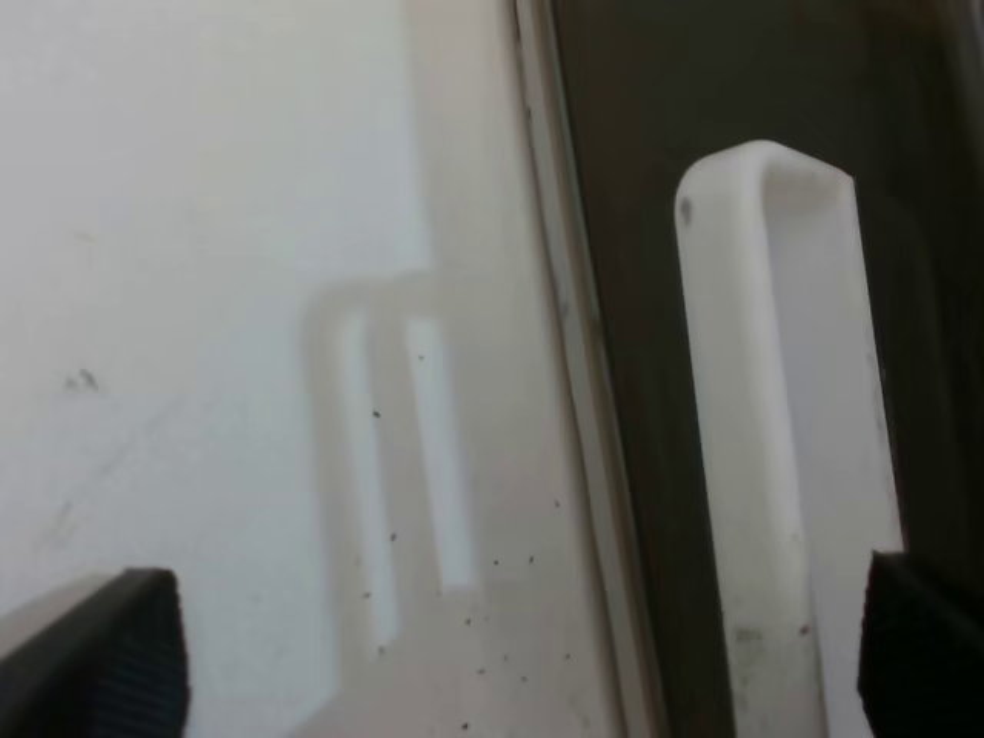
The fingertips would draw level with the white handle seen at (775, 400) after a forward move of 0.012 meters.
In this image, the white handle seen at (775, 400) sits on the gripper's right.
